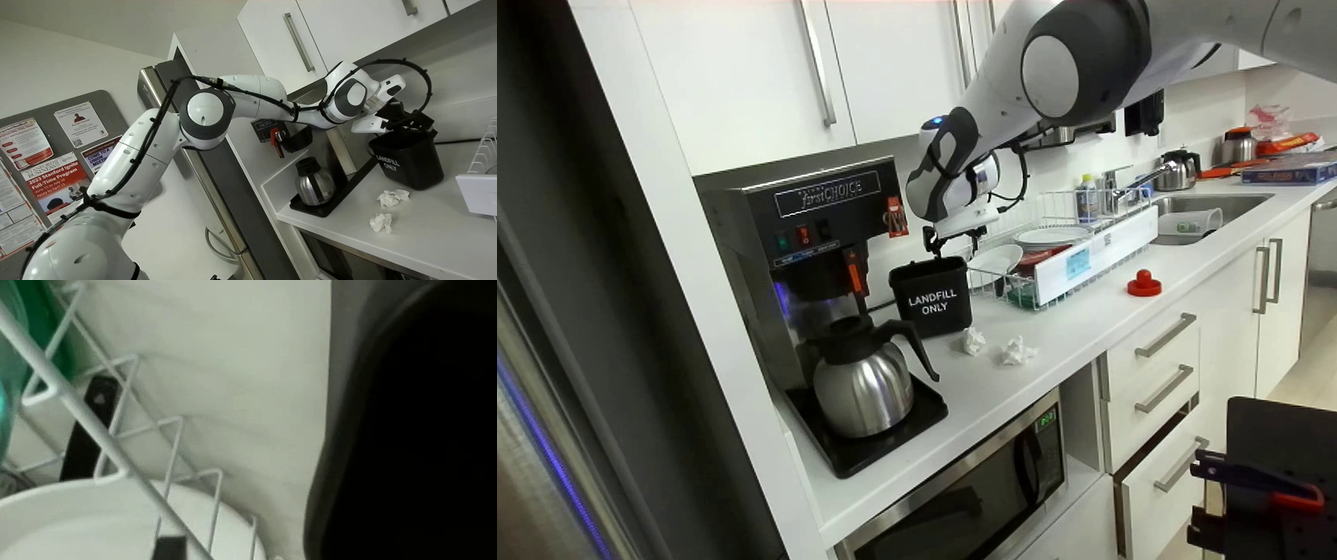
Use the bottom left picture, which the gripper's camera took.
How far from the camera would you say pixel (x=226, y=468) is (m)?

The camera is separated from pixel (x=226, y=468) by 0.389 m.

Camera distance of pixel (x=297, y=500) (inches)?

From the lens, pixel (x=297, y=500) is about 15.9 in away.

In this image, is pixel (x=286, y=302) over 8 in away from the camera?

yes

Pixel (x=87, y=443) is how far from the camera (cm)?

Measured from the camera, pixel (x=87, y=443) is 36.8 cm away.

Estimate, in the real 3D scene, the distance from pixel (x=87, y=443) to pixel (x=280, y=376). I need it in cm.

Pixel (x=87, y=443) and pixel (x=280, y=376) sit about 11.8 cm from each other.

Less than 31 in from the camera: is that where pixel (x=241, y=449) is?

yes

